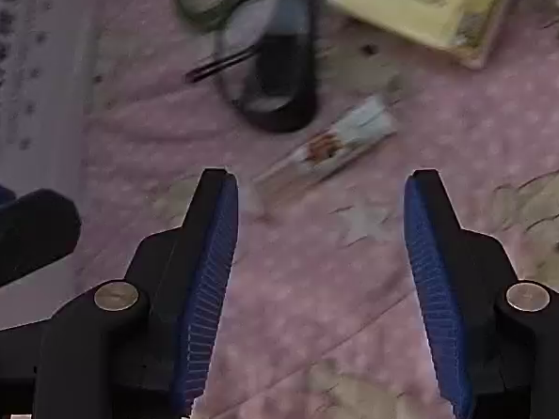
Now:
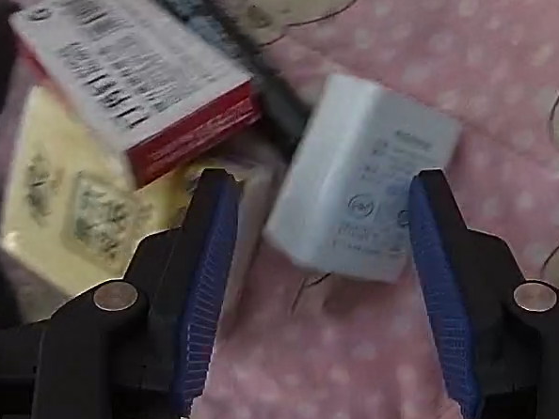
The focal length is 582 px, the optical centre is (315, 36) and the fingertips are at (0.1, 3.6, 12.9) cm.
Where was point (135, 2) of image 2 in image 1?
out of view
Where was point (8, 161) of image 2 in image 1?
out of view
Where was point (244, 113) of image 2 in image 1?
out of view
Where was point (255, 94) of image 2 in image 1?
out of view
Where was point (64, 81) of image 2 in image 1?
out of view
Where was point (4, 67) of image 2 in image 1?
out of view
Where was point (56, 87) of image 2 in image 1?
out of view
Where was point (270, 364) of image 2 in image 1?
[513, 80]
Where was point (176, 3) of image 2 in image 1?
out of view
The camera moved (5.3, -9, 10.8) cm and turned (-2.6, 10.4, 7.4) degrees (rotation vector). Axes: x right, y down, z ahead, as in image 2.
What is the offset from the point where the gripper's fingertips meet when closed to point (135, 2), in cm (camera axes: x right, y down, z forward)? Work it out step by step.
Same point in image 1: out of view, so can't triangulate
Depth: about 16.1 cm
Right of the camera: about -5.2 cm
Down from the camera: about -1.0 cm
Offset = (right, down, depth) - fingertips = (-5.2, -1.0, 16.1) - (0.1, 3.6, 12.9) = (-5.3, -4.6, 3.2) cm
Between the fingers? no
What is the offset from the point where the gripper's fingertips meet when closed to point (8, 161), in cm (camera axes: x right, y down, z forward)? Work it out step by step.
Same point in image 1: out of view, so can't triangulate
Depth: about 16.9 cm
Right of the camera: about -10.1 cm
Down from the camera: about 4.1 cm
Offset = (right, down, depth) - fingertips = (-10.1, 4.1, 16.9) - (0.1, 3.6, 12.9) = (-10.2, 0.5, 4.0) cm
Between the fingers? no
